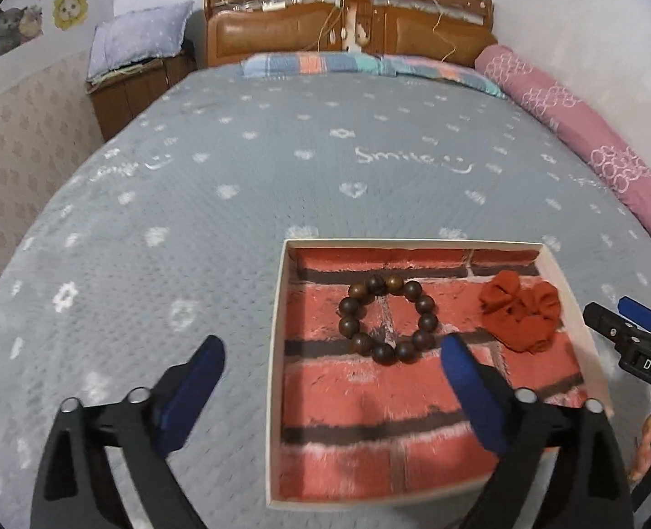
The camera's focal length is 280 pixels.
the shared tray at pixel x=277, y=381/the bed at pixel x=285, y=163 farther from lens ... bed
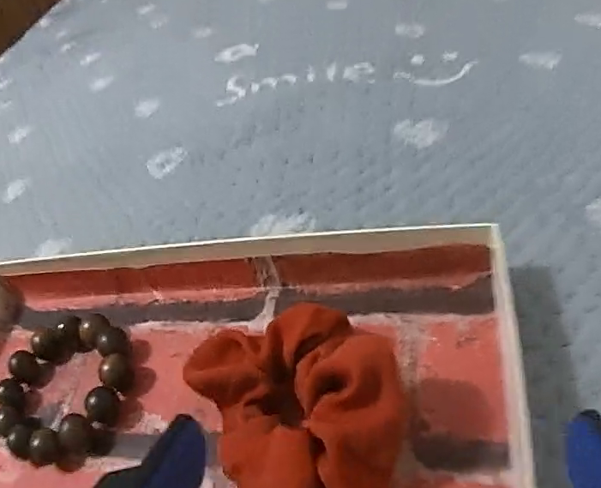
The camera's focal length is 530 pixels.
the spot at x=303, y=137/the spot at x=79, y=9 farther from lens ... spot at x=79, y=9
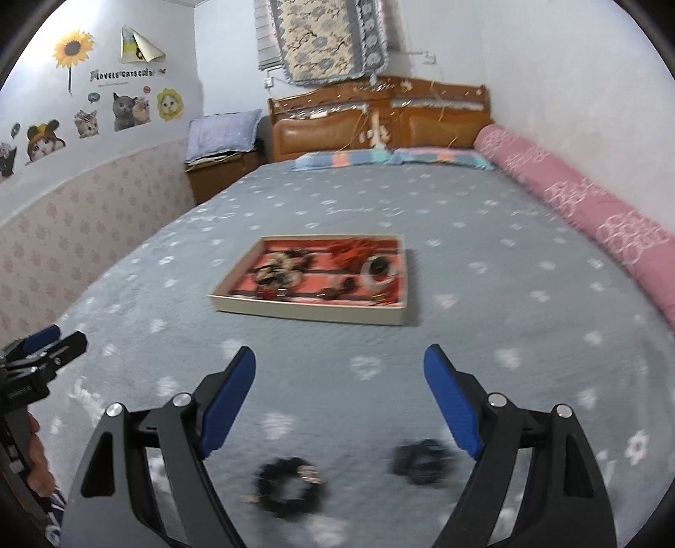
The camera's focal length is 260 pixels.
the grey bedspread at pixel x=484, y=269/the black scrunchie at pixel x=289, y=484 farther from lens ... grey bedspread
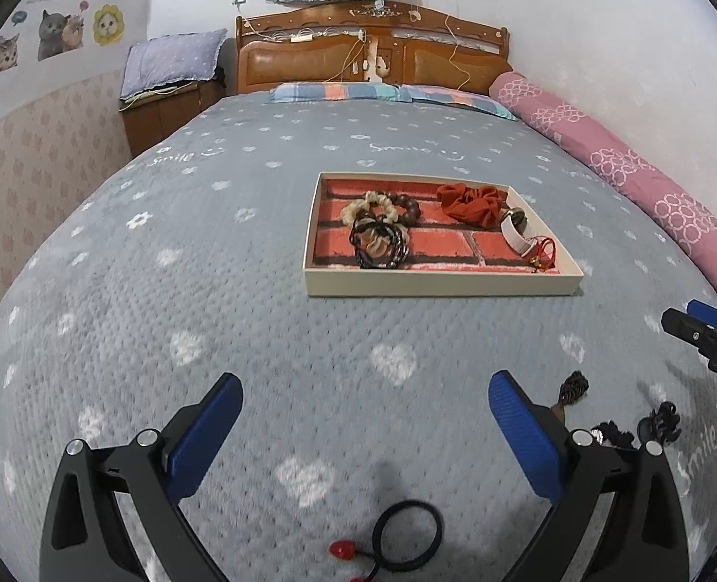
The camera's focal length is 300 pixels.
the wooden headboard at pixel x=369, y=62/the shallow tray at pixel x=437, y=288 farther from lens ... wooden headboard
